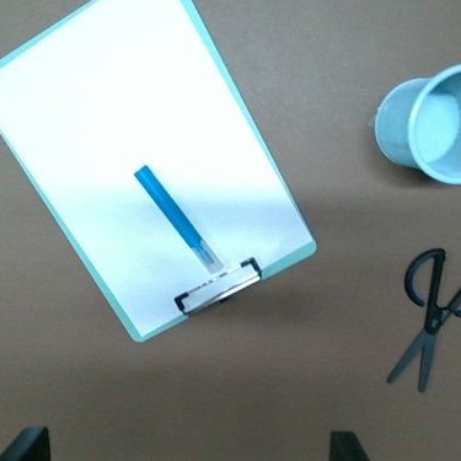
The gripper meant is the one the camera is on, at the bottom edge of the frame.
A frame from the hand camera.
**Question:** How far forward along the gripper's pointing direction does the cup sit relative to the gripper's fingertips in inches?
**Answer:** 11.9 inches

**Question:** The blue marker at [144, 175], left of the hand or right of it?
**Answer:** left

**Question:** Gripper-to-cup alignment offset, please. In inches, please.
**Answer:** right: 9.0 inches, up: 6.4 inches

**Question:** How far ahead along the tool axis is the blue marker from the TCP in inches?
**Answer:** 12.4 inches

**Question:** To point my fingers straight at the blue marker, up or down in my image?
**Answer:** up

